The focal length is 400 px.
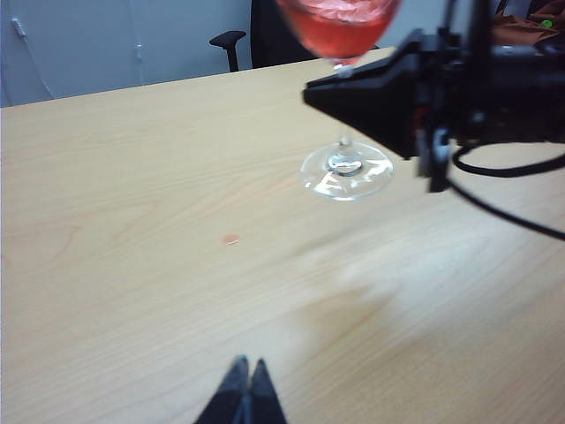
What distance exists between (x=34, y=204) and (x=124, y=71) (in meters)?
1.62

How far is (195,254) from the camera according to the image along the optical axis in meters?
0.33

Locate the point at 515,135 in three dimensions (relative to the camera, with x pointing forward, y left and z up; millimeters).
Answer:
(245, -137, 47)

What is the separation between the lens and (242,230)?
36.1 centimetres

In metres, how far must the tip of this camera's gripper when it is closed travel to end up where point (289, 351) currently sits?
0.17

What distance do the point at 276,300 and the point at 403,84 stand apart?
16.9 cm

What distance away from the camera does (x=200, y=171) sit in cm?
45.2

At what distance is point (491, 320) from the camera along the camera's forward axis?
0.28m

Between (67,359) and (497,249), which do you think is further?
(497,249)

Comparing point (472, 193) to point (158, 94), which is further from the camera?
point (158, 94)

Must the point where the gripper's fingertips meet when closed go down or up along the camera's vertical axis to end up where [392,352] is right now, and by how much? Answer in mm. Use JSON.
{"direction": "down", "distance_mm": 51}

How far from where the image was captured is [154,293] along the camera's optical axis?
29.6 cm

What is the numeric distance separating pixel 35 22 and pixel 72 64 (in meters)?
0.20

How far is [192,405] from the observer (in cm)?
22.5

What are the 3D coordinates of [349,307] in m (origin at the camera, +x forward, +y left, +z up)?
(0.286, -0.042, -0.068)

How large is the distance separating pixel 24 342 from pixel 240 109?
442 millimetres

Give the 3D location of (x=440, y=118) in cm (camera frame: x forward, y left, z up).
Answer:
(24.1, -9.1, 5.7)

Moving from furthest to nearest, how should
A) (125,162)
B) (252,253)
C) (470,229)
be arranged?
(125,162), (470,229), (252,253)

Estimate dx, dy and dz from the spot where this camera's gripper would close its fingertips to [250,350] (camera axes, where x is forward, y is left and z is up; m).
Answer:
(0.161, 0.016, -0.049)

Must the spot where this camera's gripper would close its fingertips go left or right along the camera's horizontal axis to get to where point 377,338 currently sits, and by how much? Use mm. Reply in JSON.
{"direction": "right", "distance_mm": 67}

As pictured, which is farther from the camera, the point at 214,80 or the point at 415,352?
the point at 214,80

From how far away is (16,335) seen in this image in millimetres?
264

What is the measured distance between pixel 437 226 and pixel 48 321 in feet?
1.05

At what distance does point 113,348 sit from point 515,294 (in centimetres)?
28.3

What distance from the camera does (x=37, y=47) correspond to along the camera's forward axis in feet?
5.19

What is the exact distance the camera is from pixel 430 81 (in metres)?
0.24

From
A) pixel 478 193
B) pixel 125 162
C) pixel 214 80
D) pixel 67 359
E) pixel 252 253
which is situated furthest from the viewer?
pixel 214 80
